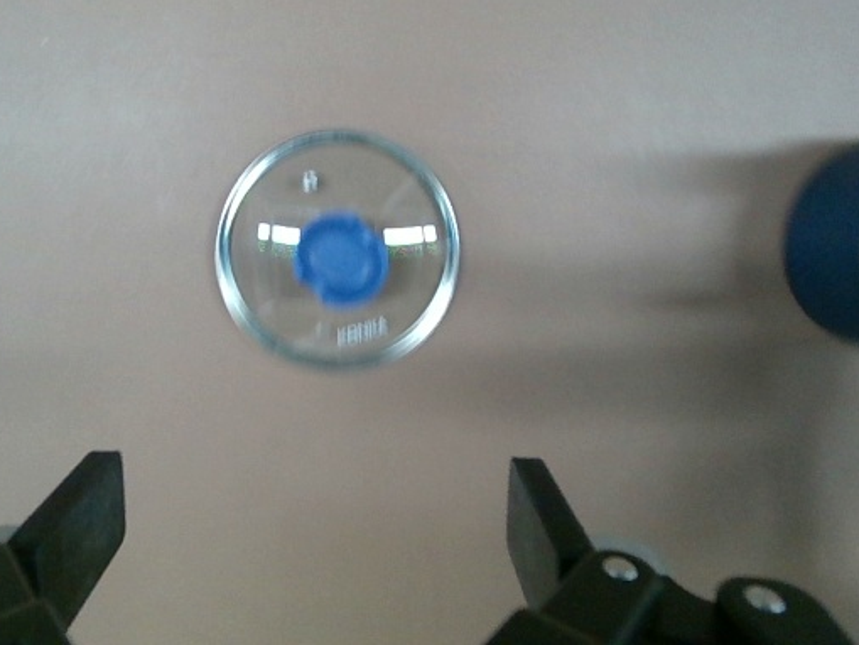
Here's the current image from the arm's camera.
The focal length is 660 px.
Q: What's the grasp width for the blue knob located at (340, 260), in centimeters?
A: 6.3 cm
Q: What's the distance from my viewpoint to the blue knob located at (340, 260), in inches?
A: 17.0 in
